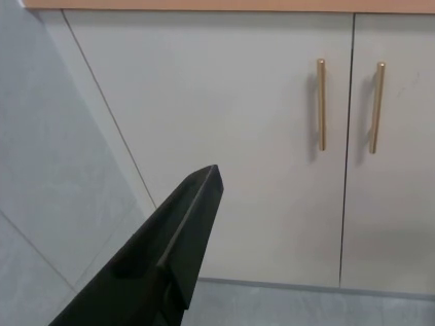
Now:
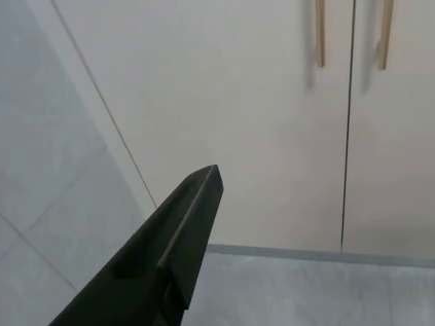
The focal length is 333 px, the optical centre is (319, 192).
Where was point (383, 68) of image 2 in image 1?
[373, 151]
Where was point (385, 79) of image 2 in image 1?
[376, 155]
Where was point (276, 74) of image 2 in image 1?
[283, 149]
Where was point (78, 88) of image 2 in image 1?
[113, 155]
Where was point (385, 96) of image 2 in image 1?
[376, 167]
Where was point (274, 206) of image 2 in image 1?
[279, 249]
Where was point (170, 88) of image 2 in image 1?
[192, 157]
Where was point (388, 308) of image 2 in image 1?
out of view
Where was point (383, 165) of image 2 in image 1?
[375, 218]
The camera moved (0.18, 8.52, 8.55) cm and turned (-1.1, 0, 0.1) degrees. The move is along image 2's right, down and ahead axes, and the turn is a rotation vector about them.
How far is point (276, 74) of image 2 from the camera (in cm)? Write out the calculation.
Match in image 1: (283, 149)
Lens distortion: small
Corrected for the turn = (283, 149) rotated by (1.1, 0, -0.1) degrees = (283, 143)
Disparity in y = 143 - 74 = 69 px
Pixels from centre = 143 - 192 = -49 px
Depth = (focal length · move down - pixels from centre · move ahead) / disparity = (333 · 8.52 - (-49) · 8.55) / 69 = (2837.16 - (-418.95)) / 69 = 3256.11 / 69 = 47.2 cm
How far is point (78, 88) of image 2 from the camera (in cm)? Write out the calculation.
Match in image 1: (113, 155)
Lens distortion: too large to triangulate
Depth ≈ 51.4 cm
